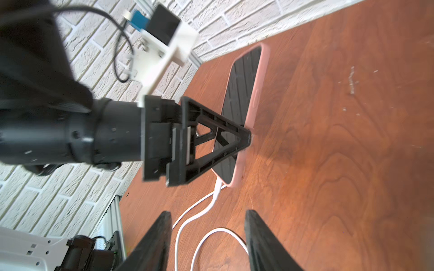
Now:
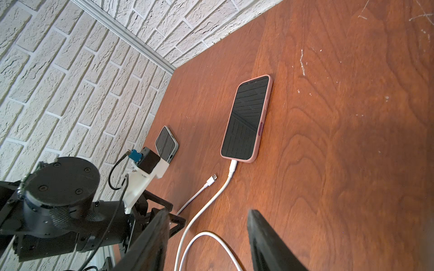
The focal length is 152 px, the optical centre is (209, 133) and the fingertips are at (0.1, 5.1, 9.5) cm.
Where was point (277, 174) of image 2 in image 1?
[311, 188]
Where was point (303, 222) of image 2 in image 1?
[335, 241]
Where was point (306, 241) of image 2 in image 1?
[337, 260]
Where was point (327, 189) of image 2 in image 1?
[367, 214]
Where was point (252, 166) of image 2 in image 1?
[282, 175]
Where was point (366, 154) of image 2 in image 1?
[419, 187]
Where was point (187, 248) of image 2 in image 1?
[201, 241]
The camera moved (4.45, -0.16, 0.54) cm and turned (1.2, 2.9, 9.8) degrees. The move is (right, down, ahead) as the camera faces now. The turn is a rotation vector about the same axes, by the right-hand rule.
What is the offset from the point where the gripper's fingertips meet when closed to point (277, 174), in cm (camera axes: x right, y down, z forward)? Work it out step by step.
In image 1: (311, 188)
Lens distortion: small
Without the rotation = (311, 188) rotated by (-1.2, -2.9, -9.8) degrees = (309, 173)
Disparity in x = 309 - 277 = 32 px
Pixels from centre = 309 - 209 = 100 px
Depth = (focal length * move right - pixels from centre * move ahead) / disparity = (152 * 4.45 - 100 * 0.54) / 32 = (676.4 - 54) / 32 = 622.4 / 32 = 19.4 cm
Right of the camera: about 8.7 cm
Down from the camera: about 5.0 cm
Offset = (right, down, depth) - fingertips = (8.7, 5.0, 19.4) - (0.1, 5.1, 9.5) = (8.6, -0.1, 9.9) cm
Between the fingers? no
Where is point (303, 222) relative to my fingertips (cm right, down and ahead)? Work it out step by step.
In image 1: (335, 241)
Lens distortion: small
Without the rotation = (335, 241) rotated by (-1.2, -2.9, -9.8) degrees = (340, 219)
Disparity in x = 340 - 303 = 37 px
Pixels from centre = 340 - 209 = 131 px
Depth = (focal length * move right - pixels from centre * move ahead) / disparity = (152 * 4.45 - 131 * 0.54) / 37 = (676.4 - 70.74) / 37 = 605.66 / 37 = 16.4 cm
Right of the camera: about 10.1 cm
Down from the camera: about 9.0 cm
Offset = (right, down, depth) - fingertips = (10.1, 9.0, 16.4) - (0.1, 5.1, 9.5) = (10.0, 3.9, 6.9) cm
Between the fingers? no
